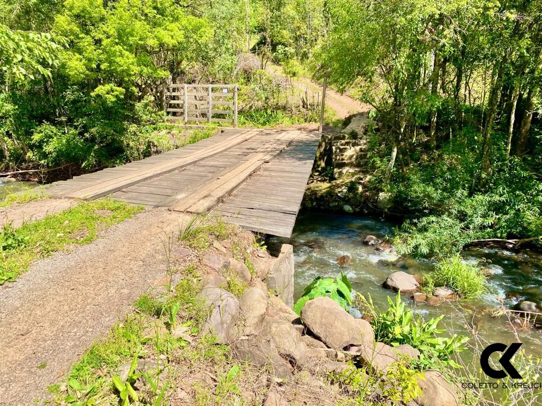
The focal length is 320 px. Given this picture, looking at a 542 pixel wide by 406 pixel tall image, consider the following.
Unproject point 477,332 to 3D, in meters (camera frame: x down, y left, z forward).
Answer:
(1.91, -3.03, 4.67)

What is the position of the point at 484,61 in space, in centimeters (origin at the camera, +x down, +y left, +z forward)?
(-371, -557, 832)

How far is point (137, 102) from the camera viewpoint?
13398 mm

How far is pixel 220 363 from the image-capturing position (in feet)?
8.36

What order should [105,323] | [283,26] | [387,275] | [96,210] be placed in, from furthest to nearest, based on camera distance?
[283,26] > [387,275] > [96,210] > [105,323]

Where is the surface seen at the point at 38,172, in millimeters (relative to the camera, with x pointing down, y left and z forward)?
(-1235, 9279, 12703)

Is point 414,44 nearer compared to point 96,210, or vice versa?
point 96,210

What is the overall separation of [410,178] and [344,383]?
7465 millimetres

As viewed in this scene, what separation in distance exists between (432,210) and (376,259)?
2.61 meters

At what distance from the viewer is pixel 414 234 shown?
7434 mm

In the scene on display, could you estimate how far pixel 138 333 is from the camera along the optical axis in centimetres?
253

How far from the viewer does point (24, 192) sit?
5.36 m

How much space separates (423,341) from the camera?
3406 millimetres

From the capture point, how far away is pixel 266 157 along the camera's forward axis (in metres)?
8.61

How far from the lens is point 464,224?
7539 millimetres

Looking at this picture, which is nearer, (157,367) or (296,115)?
(157,367)

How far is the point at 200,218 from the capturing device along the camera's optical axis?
464 centimetres

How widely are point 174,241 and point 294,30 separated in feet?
83.8

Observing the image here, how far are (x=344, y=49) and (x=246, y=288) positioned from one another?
25.3 ft

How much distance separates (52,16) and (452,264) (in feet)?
49.7

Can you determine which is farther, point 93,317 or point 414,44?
point 414,44

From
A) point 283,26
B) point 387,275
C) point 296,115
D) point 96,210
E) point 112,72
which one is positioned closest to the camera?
point 96,210

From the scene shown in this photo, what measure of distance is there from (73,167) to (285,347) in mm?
13079
